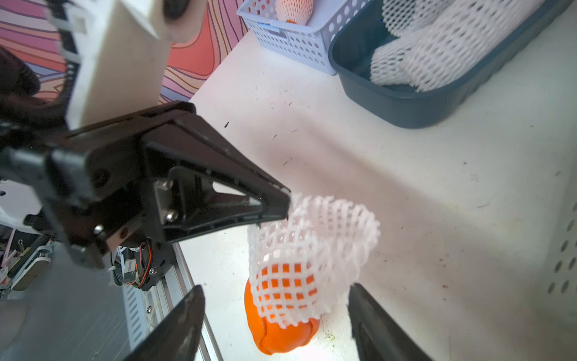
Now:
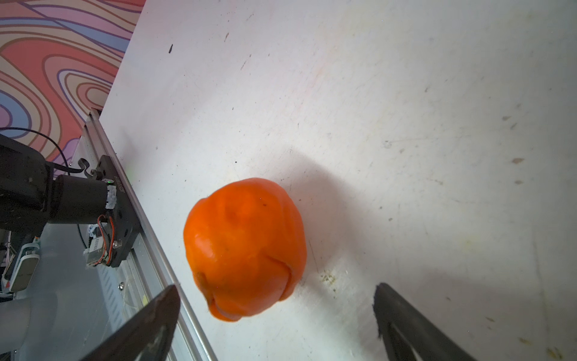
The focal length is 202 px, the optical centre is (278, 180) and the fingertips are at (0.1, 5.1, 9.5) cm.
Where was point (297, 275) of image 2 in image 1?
[315, 329]
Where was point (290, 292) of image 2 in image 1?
[308, 340]
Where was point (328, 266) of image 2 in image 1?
[331, 327]
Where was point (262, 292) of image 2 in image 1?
[297, 337]
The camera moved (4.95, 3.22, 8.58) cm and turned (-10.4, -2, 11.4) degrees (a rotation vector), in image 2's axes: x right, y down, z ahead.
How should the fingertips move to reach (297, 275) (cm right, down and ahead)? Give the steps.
Same point in image 1: (315, 329)
Lens distortion: small
With the camera's turn undone = (315, 329) rotated by (10.4, 2, -11.4) degrees = (341, 270)
Disparity in x = 341 - 297 = 44 px
Pixels from centre = 341 - 278 = 63 px
Depth = (focal length * move right - pixels from centre * move ahead) / disparity = (202 * 4.95 - 63 * 8.58) / 44 = (999.9 - 540.54) / 44 = 459.36 / 44 = 10.4 cm
Right of the camera ≈ 1.0 cm
Down from the camera ≈ 4.6 cm
Offset = (right, down, depth) - fingertips = (1.0, 4.6, 10.4) - (0.1, 5.1, 9.5) = (0.9, -0.5, 0.9) cm
Between the fingers? maybe
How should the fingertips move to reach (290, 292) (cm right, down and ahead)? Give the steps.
Same point in image 1: (308, 340)
Lens distortion: small
With the camera's turn undone = (308, 340) rotated by (10.4, 2, -11.4) degrees = (336, 280)
Disparity in x = 336 - 290 = 46 px
Pixels from centre = 336 - 278 = 58 px
Depth = (focal length * move right - pixels from centre * move ahead) / disparity = (202 * 4.95 - 58 * 8.58) / 46 = (999.9 - 497.64) / 46 = 502.26 / 46 = 10.9 cm
Right of the camera ≈ 0.6 cm
Down from the camera ≈ 5.6 cm
Offset = (right, down, depth) - fingertips = (0.6, 5.6, 10.9) - (0.1, 5.1, 9.5) = (0.5, 0.5, 1.4) cm
Between the fingers? maybe
